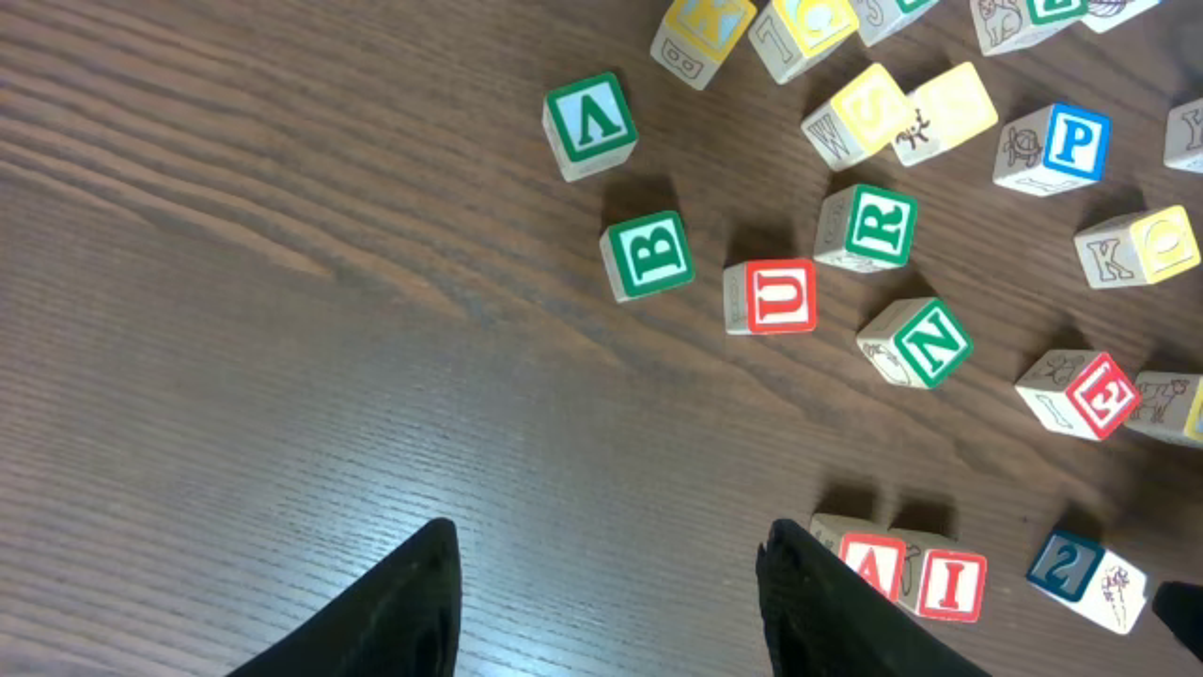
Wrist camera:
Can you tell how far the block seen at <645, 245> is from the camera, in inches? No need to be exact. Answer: ~10 in
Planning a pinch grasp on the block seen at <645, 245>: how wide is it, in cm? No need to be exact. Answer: ~3 cm
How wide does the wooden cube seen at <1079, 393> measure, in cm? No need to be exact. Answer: ~4 cm
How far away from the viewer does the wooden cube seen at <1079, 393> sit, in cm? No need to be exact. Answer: ~27 cm
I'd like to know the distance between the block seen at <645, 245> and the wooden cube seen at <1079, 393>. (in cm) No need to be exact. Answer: ~21 cm
